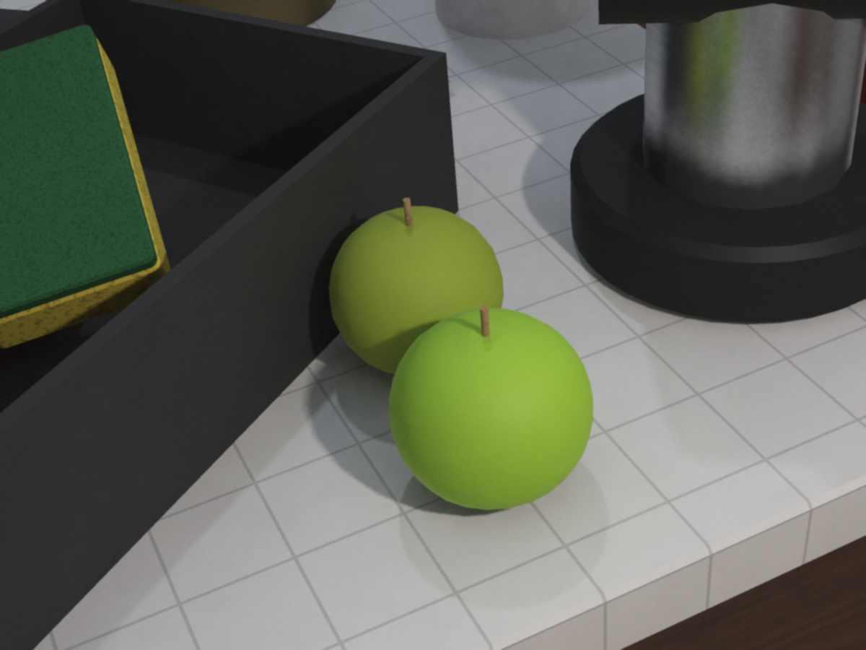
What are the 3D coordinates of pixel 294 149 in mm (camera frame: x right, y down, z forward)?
(-62, -79, 580)

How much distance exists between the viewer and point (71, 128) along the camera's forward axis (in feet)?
1.441

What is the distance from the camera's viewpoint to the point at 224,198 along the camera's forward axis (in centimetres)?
57.6

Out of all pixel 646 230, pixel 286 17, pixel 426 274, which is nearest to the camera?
pixel 426 274

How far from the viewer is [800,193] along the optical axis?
476mm

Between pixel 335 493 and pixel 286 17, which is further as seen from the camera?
pixel 286 17

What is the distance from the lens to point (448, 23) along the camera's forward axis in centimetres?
70.3

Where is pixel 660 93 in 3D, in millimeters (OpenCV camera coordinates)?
(85, -86, 476)

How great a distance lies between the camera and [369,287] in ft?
1.435

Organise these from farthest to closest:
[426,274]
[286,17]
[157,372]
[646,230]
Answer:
[286,17] > [646,230] > [426,274] > [157,372]

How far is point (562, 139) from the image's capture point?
23.59 inches

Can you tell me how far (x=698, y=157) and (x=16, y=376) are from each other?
0.269 metres

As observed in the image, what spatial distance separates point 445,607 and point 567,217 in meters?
0.215

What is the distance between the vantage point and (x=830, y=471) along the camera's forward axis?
417mm

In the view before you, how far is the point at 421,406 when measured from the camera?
0.386 m

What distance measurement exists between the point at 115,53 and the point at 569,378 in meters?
0.322

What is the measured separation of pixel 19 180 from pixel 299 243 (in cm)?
9.7

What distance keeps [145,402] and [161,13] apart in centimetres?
23.9

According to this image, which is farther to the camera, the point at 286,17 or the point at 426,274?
the point at 286,17

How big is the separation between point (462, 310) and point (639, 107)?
0.522ft

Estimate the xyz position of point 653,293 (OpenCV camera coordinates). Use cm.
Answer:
(8.3, -1.2, 48.5)

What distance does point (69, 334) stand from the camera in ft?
1.654
